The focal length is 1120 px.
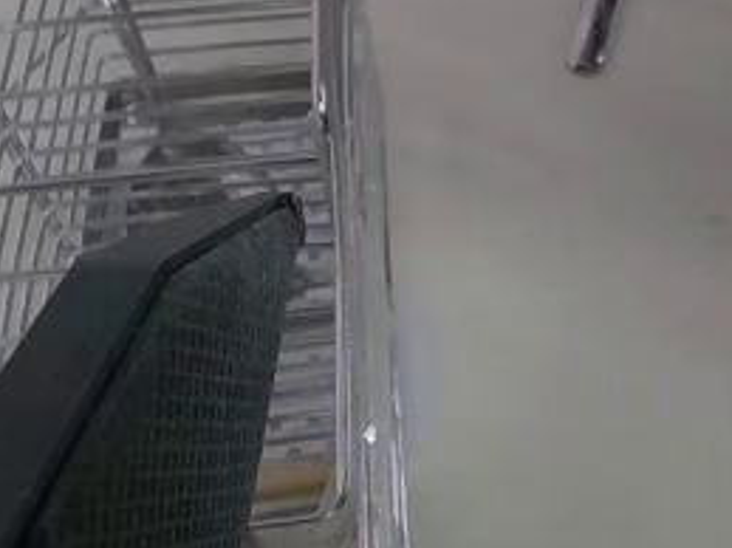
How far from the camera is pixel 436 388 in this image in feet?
1.070

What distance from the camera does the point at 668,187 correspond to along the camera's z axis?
35.9cm

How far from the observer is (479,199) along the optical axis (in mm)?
366

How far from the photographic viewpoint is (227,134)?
1.214ft

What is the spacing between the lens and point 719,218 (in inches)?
13.79

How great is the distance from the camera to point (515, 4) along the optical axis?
16.40 inches

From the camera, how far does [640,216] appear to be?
13.96 inches

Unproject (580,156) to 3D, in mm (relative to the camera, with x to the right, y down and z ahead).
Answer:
(73, -40, 372)

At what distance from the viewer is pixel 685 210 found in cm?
35.3

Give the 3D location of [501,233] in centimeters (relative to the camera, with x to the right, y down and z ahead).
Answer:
(4.4, -1.3, 35.6)

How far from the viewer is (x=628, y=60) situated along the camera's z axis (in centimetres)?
39.5
